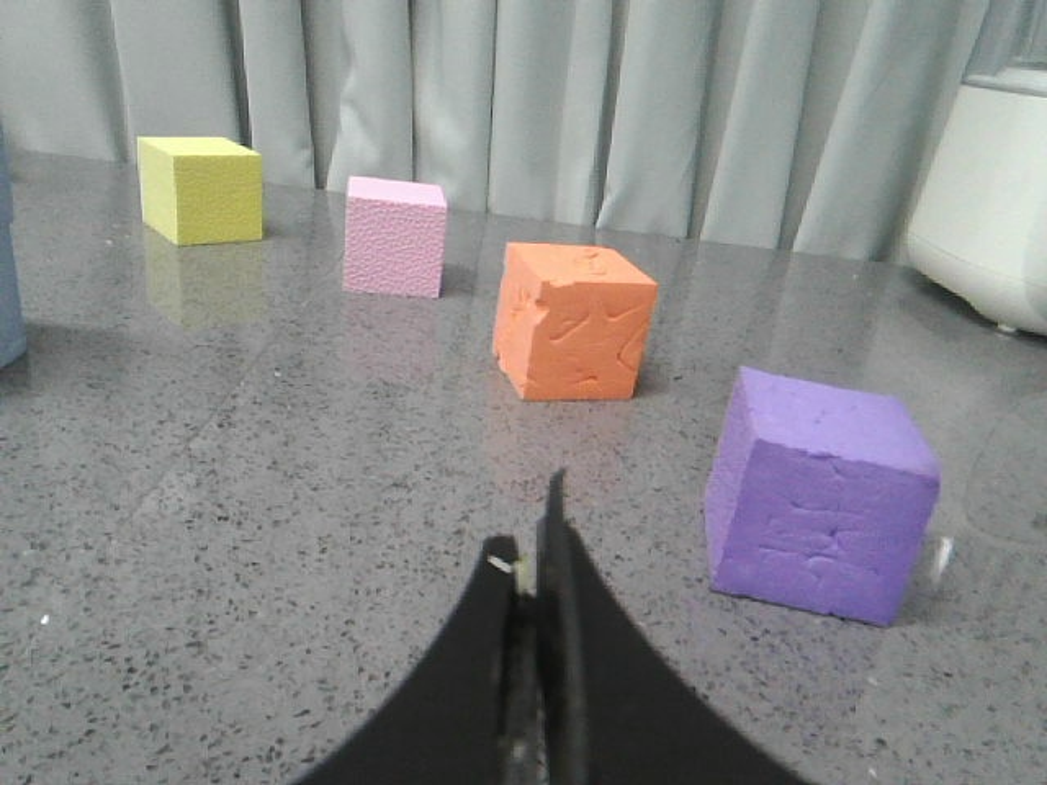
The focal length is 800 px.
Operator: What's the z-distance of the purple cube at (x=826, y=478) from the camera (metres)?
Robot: approximately 0.251 metres
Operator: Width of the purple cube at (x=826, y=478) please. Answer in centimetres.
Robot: approximately 7.5 centimetres
